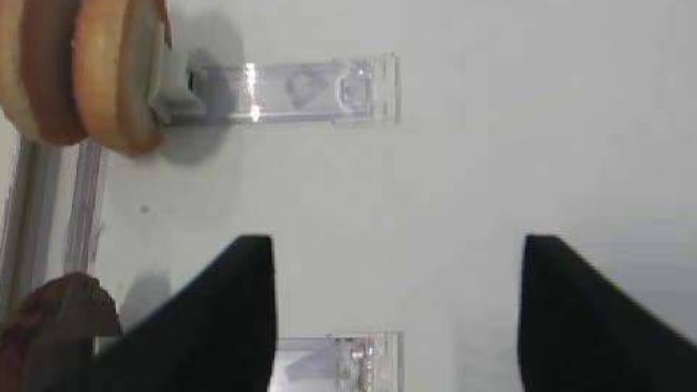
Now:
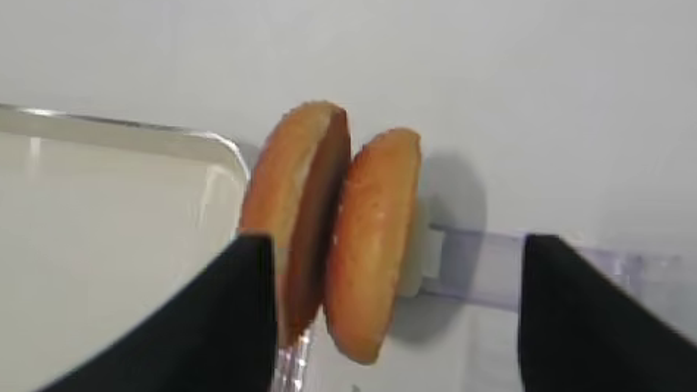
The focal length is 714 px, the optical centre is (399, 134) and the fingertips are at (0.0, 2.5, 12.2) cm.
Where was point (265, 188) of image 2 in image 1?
out of view
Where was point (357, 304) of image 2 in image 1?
[89, 82]
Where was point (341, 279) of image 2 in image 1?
[76, 67]
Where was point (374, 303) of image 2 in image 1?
[102, 77]
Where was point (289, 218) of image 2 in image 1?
[16, 11]
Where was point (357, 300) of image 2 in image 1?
[88, 78]
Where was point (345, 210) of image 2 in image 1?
[77, 17]
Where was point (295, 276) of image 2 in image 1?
[34, 67]
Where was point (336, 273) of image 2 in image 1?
[74, 65]
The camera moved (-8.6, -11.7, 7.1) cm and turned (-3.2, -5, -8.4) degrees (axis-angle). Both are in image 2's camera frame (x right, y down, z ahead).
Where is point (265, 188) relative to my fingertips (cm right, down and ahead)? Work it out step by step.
In image 1: out of view, so can't triangulate
Estimated depth: about 24.5 cm
Right of the camera = (x - centre x) * depth / focal length = (265 - 399) * 24.5 / 714 = -4.6 cm
Down from the camera = (y - centre y) * depth / focal length = (188 - 134) * 24.5 / 714 = 1.9 cm
From the fingertips = (right, down, depth) - fingertips = (-4.6, 1.9, 24.5) - (0.0, 2.5, 12.2) = (-4.6, -0.6, 12.3) cm
Would the fingertips close on that exact spot? no
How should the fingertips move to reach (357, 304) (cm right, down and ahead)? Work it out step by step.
In image 1: (89, 82)
Lens distortion: small
Without the rotation = (89, 82) rotated by (3.2, 5, 8.4) degrees = (172, 5)
Shift in y = 5 - 304 = -299 px
Pixels from centre = 5 - 134 = -129 px
Depth = (focal length * move down - pixels from centre * move ahead) / shift = (714 * (-11.7) - (-129) * 7.1) / (-299) = (-8353.8 - (-915.9)) / (-299) = -7437.9 / (-299) = 24.9 cm
Right of the camera = (x - centre x) * depth / focal length = (357 - 399) * 24.9 / 714 = -1.5 cm
Down from the camera = (y - centre y) * depth / focal length = (304 - 134) * 24.9 / 714 = 5.9 cm
From the fingertips = (right, down, depth) - fingertips = (-1.5, 5.9, 24.9) - (0.0, 2.5, 12.2) = (-1.5, 3.4, 12.7) cm
Would the fingertips close on that exact spot? no
